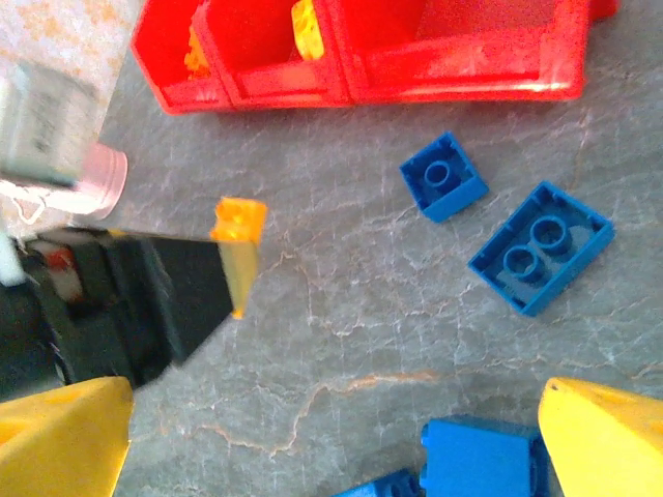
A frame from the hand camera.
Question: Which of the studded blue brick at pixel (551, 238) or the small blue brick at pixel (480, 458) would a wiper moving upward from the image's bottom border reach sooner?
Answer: The small blue brick

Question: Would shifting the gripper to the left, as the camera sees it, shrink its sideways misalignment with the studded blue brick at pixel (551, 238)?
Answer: No

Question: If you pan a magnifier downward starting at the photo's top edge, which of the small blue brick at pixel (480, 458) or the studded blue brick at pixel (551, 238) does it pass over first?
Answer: The studded blue brick

